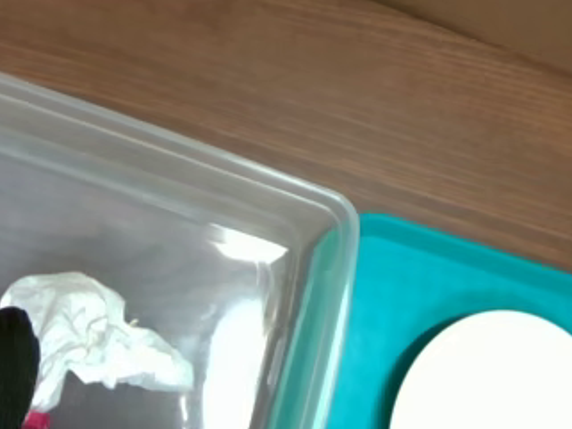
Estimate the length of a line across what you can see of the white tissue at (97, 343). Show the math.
Physical size ≈ 5.9 cm
Opposite edges: (87, 276), (103, 384)
Apparent size = sqrt((103 - 87)^2 + (384 - 276)^2) = 109 px
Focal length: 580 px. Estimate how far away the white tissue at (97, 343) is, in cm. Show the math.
Depth = focal length * physical size / apparent size = 580 * 5.9 / 109 = 31.4 cm
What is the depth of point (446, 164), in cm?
47.5
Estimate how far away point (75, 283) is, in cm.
32.6
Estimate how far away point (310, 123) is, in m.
0.455
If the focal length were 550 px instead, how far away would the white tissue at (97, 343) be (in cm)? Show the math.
Depth = focal length * physical size / apparent size = 550 * 5.9 / 109 = 29.8 cm
